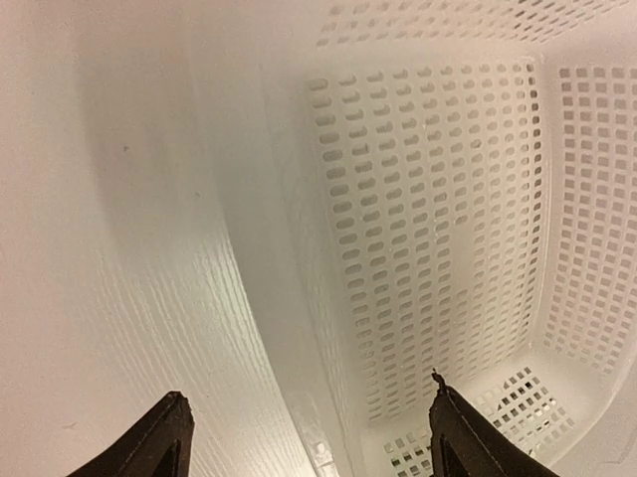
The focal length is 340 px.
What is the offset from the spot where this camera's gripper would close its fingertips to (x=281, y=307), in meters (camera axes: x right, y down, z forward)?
(-0.017, -0.012, 0.105)

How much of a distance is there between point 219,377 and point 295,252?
0.096m

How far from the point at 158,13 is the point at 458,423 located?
205 millimetres

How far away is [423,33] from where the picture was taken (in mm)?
169

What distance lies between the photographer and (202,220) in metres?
0.172

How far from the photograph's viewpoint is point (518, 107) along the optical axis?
199 millimetres

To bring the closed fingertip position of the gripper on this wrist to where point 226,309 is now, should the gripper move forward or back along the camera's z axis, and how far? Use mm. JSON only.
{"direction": "forward", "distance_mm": 97}

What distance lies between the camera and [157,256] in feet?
0.563

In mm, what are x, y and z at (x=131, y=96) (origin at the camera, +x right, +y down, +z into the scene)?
(-89, -71, 145)

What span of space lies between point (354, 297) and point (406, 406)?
0.127 meters

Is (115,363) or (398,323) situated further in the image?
(398,323)

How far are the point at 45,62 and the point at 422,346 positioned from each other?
0.303 metres

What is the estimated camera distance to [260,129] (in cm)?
16.6

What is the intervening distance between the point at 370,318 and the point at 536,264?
16.1 centimetres

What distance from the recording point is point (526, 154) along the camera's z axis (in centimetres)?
21.3

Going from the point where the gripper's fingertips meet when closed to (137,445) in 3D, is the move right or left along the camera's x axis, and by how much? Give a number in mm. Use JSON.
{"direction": "left", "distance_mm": 37}

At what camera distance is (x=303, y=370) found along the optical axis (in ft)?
0.710

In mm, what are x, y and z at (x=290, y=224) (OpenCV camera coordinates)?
(-11, -8, 185)

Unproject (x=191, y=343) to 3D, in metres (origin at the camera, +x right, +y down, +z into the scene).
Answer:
(-0.072, 0.063, 0.191)

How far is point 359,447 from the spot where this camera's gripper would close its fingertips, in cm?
21.6

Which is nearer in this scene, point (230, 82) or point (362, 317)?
point (230, 82)

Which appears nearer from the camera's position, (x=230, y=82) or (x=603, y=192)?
(x=230, y=82)

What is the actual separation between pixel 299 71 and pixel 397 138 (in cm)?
6.7

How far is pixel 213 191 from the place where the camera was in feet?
0.556

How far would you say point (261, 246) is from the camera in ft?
0.605
